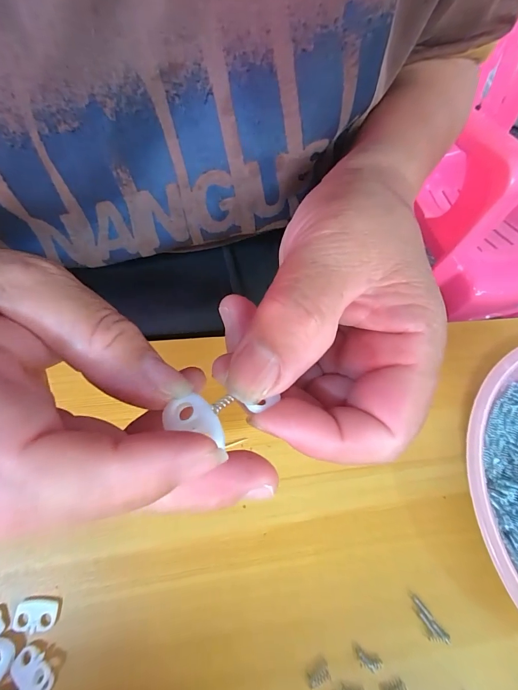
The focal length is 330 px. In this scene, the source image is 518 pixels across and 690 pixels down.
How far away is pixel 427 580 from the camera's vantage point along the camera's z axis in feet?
0.60

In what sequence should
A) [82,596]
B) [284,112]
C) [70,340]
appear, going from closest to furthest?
[70,340] → [284,112] → [82,596]

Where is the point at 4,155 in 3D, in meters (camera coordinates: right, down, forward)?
(-0.097, -0.073, 0.128)

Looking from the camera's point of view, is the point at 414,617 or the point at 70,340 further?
the point at 414,617

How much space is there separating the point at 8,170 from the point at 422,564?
0.904 ft

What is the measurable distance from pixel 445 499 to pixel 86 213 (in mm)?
251

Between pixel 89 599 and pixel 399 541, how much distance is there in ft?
0.55

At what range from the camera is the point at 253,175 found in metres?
0.16

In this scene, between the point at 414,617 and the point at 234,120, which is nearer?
the point at 234,120

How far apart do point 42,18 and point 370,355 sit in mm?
155

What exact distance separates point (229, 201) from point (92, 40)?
0.240ft

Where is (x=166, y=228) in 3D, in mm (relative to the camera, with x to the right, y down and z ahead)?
(-45, -57, 164)

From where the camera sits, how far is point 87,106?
0.13 meters

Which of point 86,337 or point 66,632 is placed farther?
point 66,632

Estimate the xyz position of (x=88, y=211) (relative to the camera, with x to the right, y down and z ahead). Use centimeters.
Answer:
(-8.2, -6.4, 16.1)

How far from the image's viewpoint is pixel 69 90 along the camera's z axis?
12.3 cm

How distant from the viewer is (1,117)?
12.0 centimetres

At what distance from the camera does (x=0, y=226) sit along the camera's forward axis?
0.15 m

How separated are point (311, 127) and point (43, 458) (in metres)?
0.16

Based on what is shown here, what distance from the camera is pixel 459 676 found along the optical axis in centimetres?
17.1

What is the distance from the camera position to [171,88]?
0.452 ft

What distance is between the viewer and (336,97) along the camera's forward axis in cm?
14.5

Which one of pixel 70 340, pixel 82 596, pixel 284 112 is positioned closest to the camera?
pixel 70 340
